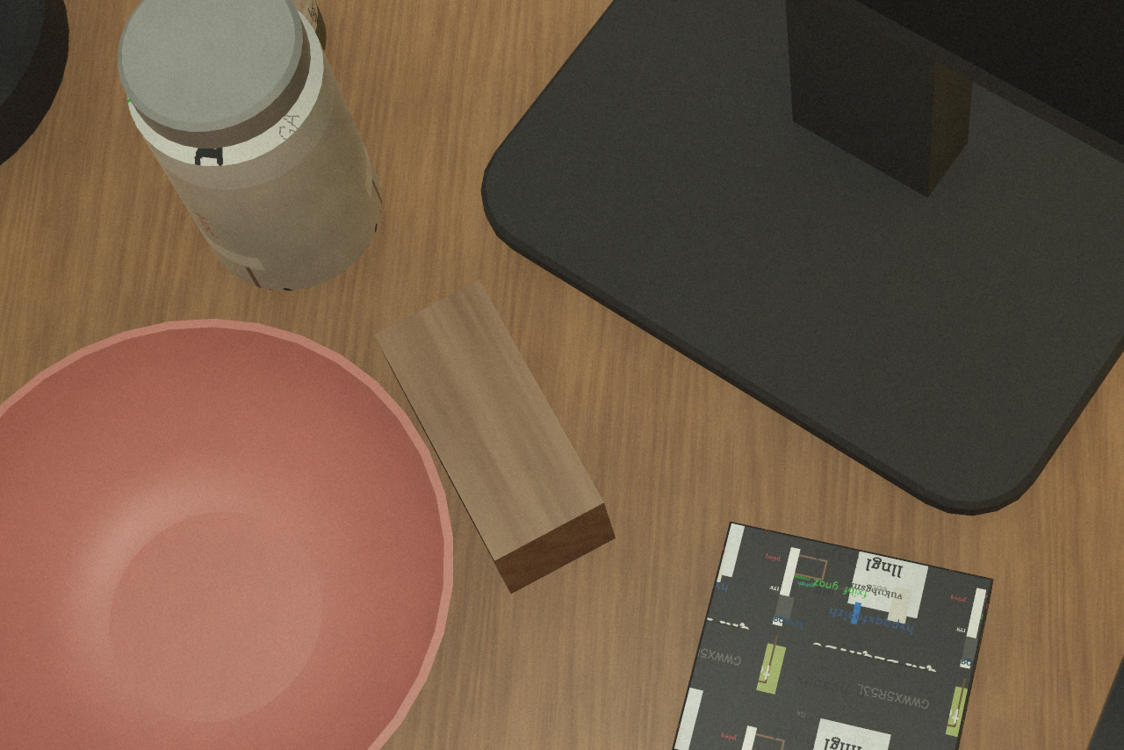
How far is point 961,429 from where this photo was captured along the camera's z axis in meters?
0.755

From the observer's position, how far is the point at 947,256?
77.8cm

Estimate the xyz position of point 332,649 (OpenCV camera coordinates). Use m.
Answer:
(-0.075, 0.090, 0.758)

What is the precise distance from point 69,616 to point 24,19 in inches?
8.56

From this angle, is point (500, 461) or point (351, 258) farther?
point (351, 258)

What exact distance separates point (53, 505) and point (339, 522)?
9.6 centimetres

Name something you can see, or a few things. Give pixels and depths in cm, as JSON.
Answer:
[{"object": "jar", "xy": [252, 135], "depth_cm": 71.3}, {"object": "bowl", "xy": [214, 548], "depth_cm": 77.7}]

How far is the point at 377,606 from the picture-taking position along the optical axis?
75.5 cm

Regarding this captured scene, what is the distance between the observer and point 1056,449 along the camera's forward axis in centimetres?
75.6

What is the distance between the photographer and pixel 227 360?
76.8 centimetres

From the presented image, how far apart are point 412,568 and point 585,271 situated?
0.122 metres

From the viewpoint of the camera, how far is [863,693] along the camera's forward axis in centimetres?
71.0

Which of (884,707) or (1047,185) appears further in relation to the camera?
(1047,185)

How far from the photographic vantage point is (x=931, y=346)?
0.767 m

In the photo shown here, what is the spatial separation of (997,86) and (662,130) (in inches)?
6.59

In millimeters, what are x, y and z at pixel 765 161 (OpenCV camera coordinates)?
(70, -74, 800)

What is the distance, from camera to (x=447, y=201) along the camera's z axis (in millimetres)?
820
